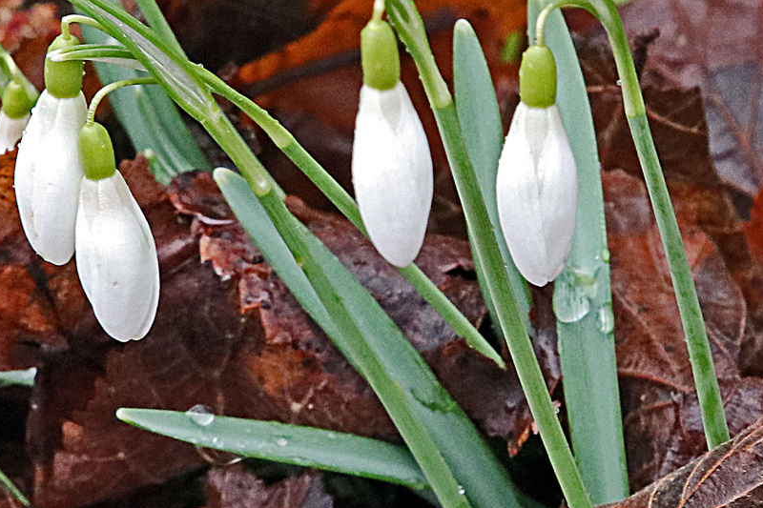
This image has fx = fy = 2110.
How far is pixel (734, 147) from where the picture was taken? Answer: 339 mm
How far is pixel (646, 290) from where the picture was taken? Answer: 284 mm
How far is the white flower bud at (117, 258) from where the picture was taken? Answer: 229 mm
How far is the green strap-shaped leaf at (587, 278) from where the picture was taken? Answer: 263 mm
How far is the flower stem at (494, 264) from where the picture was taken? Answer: 231 mm
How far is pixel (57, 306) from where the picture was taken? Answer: 282 mm
